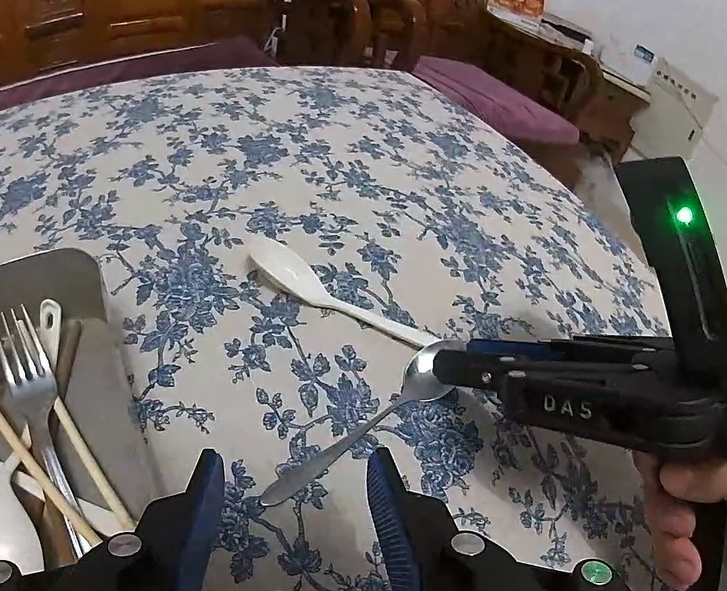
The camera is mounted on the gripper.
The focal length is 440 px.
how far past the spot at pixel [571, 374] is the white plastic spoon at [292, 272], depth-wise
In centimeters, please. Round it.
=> 12cm
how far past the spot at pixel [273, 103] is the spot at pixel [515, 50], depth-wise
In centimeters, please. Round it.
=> 80cm
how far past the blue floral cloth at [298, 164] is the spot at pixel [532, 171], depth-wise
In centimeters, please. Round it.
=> 13cm
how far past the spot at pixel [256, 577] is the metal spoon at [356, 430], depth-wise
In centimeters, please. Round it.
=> 6cm
